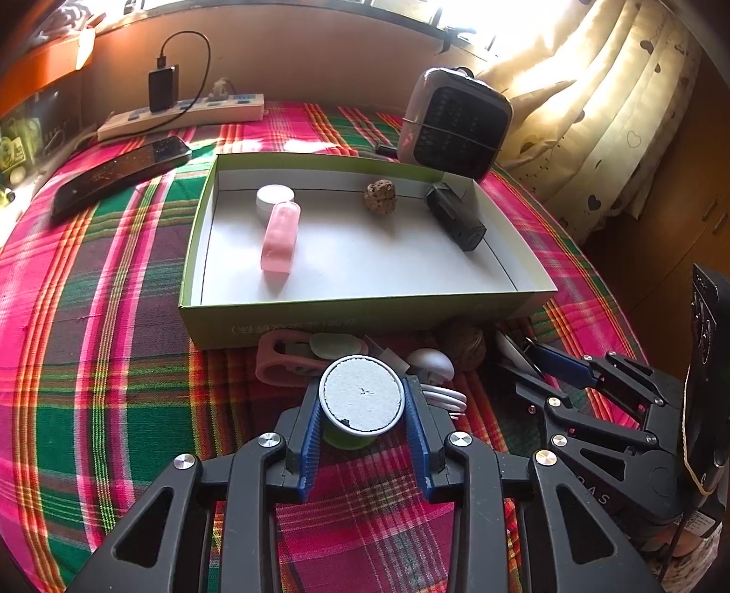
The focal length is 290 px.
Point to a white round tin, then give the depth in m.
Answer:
(274, 197), 0.180 m

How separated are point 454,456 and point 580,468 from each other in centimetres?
6.3

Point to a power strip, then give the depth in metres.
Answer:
[186,116], 0.270 metres

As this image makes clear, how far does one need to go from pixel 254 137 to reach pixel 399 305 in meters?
0.280

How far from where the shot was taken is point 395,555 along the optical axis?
8.9 cm

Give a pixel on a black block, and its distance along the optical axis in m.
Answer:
(454, 221), 0.229 m

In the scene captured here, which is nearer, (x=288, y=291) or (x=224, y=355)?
(x=224, y=355)

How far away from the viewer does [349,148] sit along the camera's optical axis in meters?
0.312

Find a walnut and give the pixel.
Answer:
(380,196)

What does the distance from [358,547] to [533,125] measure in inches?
31.10

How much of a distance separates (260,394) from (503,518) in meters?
0.112

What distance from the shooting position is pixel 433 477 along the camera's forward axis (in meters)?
0.065

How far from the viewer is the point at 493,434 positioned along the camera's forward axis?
13.9 centimetres

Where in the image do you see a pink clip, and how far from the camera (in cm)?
[281,237], 15.4 cm

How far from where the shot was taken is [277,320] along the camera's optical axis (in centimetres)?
12.0

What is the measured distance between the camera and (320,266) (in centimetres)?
17.9

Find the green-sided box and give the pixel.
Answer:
(363, 316)

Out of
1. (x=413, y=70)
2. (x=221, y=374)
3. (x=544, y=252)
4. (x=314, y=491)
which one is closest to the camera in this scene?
(x=314, y=491)

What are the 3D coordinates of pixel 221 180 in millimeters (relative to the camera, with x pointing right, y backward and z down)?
(-112, -193, -92)

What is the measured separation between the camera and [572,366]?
5.70 inches

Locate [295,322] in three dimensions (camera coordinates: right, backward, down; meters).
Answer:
(-0.031, -0.125, 0.012)

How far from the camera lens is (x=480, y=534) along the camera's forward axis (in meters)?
0.041

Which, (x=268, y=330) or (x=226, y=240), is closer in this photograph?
(x=268, y=330)
